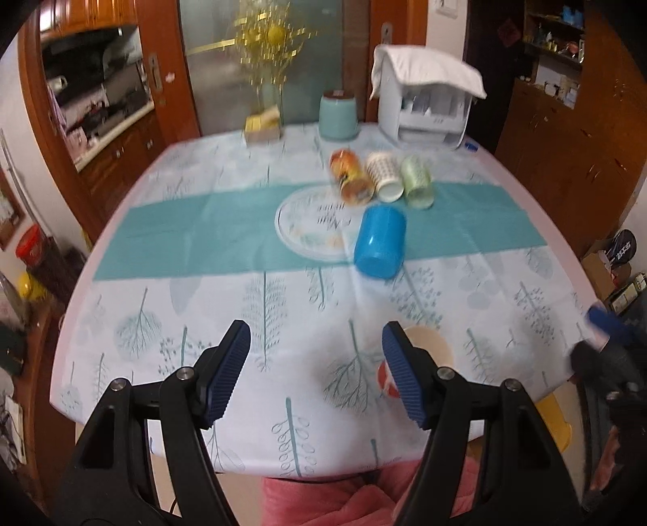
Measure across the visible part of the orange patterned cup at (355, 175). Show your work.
Real size ≈ 6.3 cm
Edge pixels: (337, 183), (366, 171)
Size in the image = √((366 − 337)² + (183 − 171)²) = 31 px
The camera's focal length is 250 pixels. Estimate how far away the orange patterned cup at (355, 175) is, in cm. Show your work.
Depth = focal length × real size ÷ size in the image = 250 × 6.3 ÷ 31 = 50.8 cm
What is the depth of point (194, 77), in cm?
64.2
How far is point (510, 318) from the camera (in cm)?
32.1
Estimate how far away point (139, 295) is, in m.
0.361
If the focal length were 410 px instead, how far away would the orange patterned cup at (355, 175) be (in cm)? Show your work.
Depth = focal length × real size ÷ size in the image = 410 × 6.3 ÷ 31 = 83.3 cm
